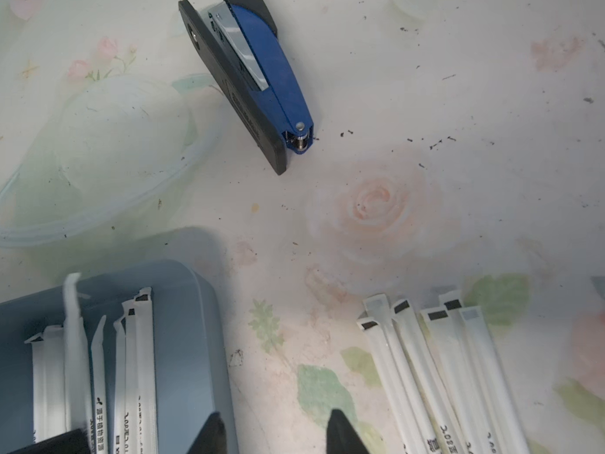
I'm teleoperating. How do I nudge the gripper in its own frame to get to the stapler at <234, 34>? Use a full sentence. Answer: For the jaws to reach the stapler at <234, 34>, they need to travel 1.2 inches left, 5.1 inches up and 8.8 inches forward.
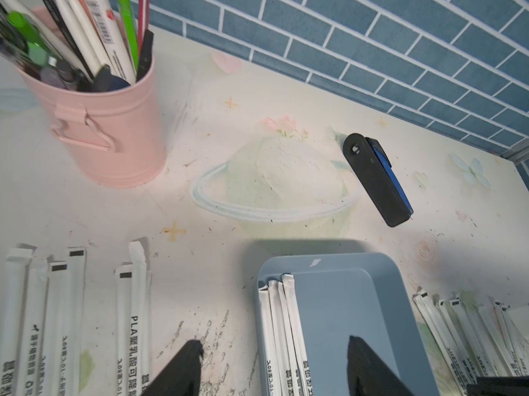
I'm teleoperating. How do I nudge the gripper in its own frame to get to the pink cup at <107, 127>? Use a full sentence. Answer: For the jaws to reach the pink cup at <107, 127>, they need to travel 5.3 inches left, 2.5 inches up and 5.2 inches forward.
